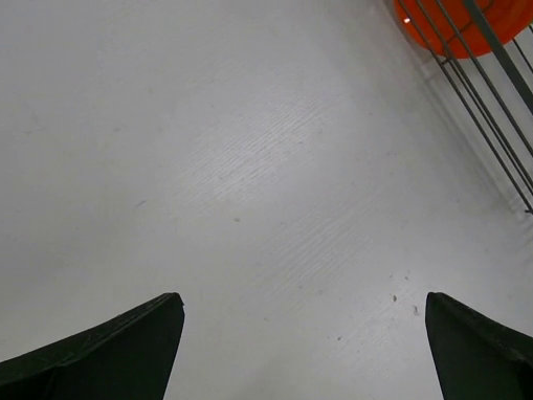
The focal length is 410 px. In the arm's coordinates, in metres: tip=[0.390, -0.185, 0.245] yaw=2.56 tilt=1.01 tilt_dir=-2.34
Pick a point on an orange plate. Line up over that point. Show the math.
Orange plate: pixel (508, 16)
Where the gripper would land: (239, 298)
Gap right in the image ≈ 0.220 m
Gap up in the image ≈ 0.242 m
Image right, in the arm's axes = (cos(yaw), sin(yaw)) = (cos(2.56), sin(2.56)) = (-0.836, 0.549)
Image up, in the arm's axes = (-sin(yaw), cos(yaw)) = (-0.549, -0.836)
Move = gap right × image right + gap up × image up = 0.220 × (-0.836, 0.549) + 0.242 × (-0.549, -0.836) = (-0.317, -0.082) m
Target = tip + move = (0.390, -0.185) + (-0.317, -0.082) = (0.073, -0.267) m
Length of the move = √((-0.317)² + (-0.082)²) = 0.327 m
Lined up before moving (within 0.02 m)? 0.327 ≥ 0.02, so no
